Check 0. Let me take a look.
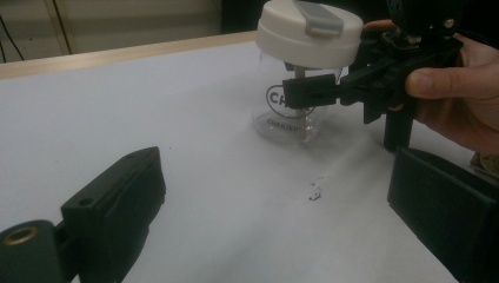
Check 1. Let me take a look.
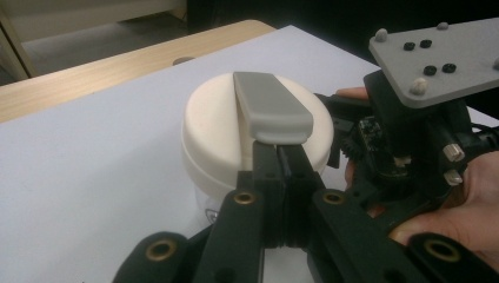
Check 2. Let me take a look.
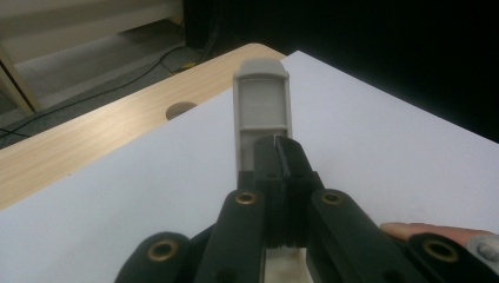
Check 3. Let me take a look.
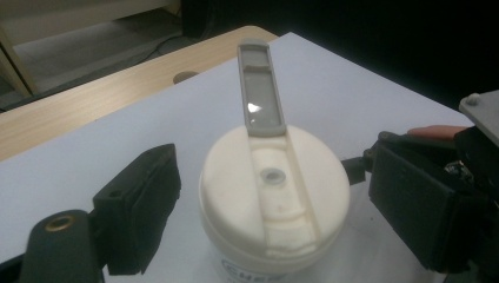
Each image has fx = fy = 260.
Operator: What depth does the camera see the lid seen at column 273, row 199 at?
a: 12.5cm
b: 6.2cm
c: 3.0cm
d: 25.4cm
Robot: a: 12.5cm
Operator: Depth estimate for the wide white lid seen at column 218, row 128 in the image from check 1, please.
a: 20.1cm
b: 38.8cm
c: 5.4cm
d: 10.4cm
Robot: d: 10.4cm
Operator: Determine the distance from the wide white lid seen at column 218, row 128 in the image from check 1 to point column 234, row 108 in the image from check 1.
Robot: 1.9cm
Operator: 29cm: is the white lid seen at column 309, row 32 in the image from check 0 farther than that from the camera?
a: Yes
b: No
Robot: b: No
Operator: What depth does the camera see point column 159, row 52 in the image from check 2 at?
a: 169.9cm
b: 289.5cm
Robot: a: 169.9cm
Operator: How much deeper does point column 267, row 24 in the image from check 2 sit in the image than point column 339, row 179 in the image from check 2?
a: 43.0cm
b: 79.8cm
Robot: b: 79.8cm
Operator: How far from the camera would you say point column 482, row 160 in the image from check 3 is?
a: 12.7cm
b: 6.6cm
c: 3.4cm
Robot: a: 12.7cm
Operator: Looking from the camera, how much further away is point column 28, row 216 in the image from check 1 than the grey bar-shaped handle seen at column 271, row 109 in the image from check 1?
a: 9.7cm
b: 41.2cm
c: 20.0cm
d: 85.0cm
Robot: a: 9.7cm
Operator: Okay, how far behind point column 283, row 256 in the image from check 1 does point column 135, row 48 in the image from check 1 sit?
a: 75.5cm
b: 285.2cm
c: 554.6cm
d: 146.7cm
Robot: d: 146.7cm
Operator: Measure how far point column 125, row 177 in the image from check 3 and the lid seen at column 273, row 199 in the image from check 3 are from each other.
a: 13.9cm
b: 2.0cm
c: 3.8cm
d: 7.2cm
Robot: d: 7.2cm
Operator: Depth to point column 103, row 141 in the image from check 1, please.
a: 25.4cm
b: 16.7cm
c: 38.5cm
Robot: a: 25.4cm
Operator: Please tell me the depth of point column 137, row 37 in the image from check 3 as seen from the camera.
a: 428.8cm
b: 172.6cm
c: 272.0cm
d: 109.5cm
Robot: b: 172.6cm
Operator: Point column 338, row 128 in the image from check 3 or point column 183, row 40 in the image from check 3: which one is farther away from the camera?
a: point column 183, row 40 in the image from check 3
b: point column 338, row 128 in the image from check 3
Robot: a: point column 183, row 40 in the image from check 3
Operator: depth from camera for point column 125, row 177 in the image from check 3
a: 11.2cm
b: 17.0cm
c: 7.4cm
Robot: c: 7.4cm
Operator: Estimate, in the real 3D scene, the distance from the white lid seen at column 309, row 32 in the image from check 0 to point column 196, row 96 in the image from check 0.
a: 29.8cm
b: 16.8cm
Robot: b: 16.8cm
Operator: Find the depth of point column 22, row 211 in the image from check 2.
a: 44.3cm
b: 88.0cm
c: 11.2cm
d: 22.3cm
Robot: d: 22.3cm
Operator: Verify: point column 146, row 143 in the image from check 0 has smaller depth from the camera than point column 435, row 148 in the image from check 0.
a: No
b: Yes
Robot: b: Yes
